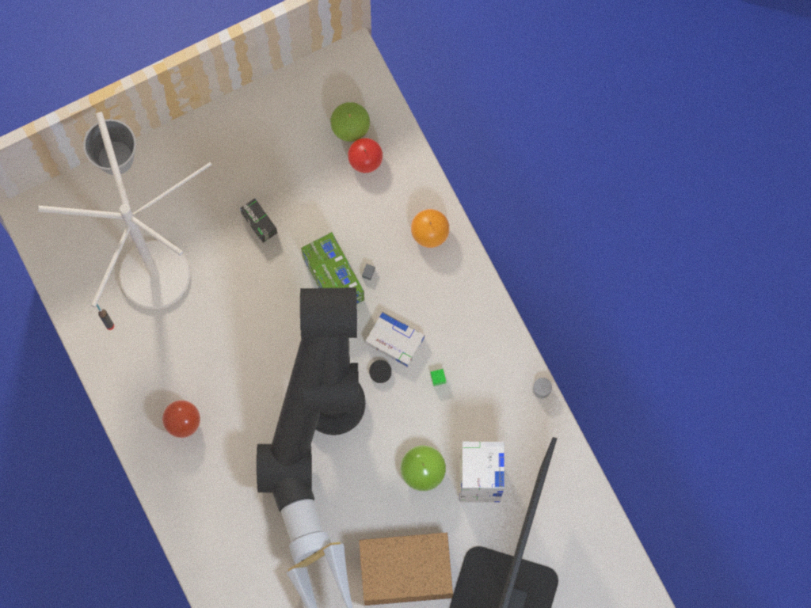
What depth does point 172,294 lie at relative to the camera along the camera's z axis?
4.077 m

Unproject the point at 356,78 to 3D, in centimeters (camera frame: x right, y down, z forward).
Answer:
(-8.9, -41.3, 418.0)

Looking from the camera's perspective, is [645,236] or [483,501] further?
[645,236]

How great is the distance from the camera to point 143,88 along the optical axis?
12.902ft

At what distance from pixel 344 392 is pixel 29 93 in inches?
52.04

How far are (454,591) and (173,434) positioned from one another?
1.844 ft

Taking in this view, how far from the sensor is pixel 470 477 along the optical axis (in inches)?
150.84

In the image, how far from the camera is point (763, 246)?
4738 mm

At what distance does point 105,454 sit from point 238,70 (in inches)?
38.06

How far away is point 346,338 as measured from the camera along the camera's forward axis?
381.7cm

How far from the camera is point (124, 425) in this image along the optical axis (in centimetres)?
404.0

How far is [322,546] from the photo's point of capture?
3889 mm

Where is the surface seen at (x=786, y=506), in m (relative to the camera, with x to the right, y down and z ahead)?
(0.772, 0.410, 4.621)

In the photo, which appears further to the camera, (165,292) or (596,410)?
(596,410)

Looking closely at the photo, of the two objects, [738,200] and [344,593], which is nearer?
[344,593]

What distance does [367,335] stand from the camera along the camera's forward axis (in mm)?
4076

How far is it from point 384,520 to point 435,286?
431 millimetres

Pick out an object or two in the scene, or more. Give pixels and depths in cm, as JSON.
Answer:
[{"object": "box", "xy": [481, 472], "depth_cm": 383.3}]
